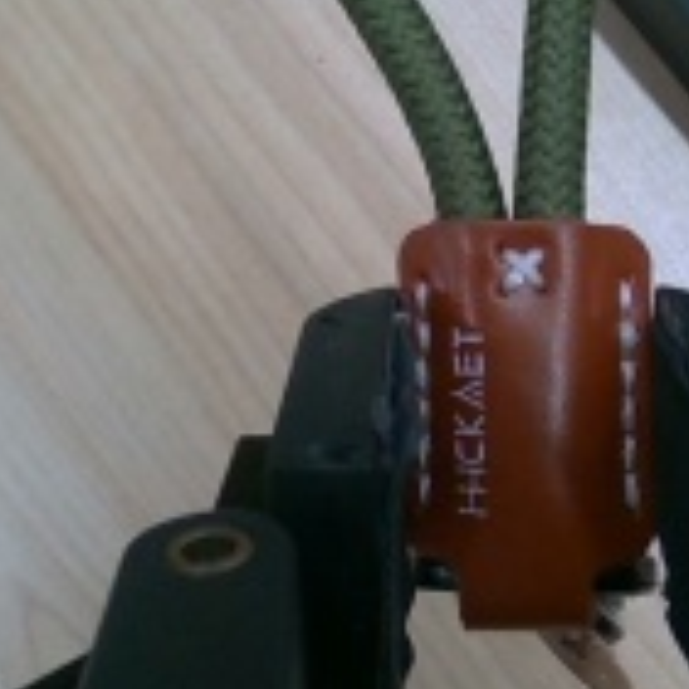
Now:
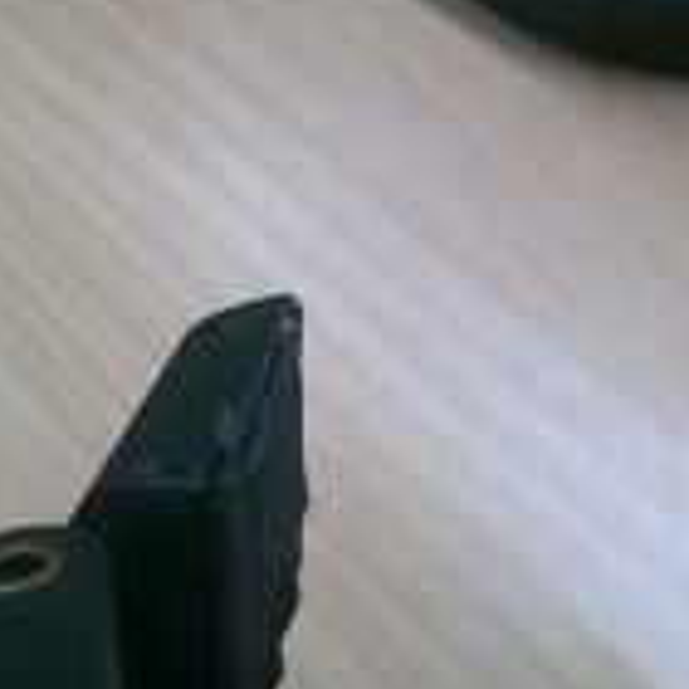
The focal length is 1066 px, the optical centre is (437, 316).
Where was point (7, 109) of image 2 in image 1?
[205, 127]
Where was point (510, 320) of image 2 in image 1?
hidden
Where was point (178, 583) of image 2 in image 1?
on the gripper
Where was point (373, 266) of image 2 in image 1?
hidden
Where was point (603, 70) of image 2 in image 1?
out of view
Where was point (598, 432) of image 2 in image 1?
out of view
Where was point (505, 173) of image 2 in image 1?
out of view
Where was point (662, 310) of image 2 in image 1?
out of view
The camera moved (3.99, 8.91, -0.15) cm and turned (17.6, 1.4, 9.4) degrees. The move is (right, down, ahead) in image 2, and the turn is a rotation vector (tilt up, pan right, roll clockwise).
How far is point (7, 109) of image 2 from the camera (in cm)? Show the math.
Match in image 1: (205, 127)
Lens distortion: small
With the camera's turn undone = (205, 127) rotated by (-17.6, -1.4, -9.4) degrees = (177, 499)
Disparity in y = 499 − 109 = 390 px
Pixels from centre = 499 − 316 = 183 px
Depth = (focal length × move down − pixels from centre × move ahead) / disparity = (1066 × 8.91 − 183 × (-0.15)) / 390 = (9498.06 − (-27.45)) / 390 = 9525.51 / 390 = 24.4 cm
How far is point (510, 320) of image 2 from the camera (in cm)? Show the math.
Match in image 1: hidden, so can't triangulate
Depth ≈ 20.8 cm
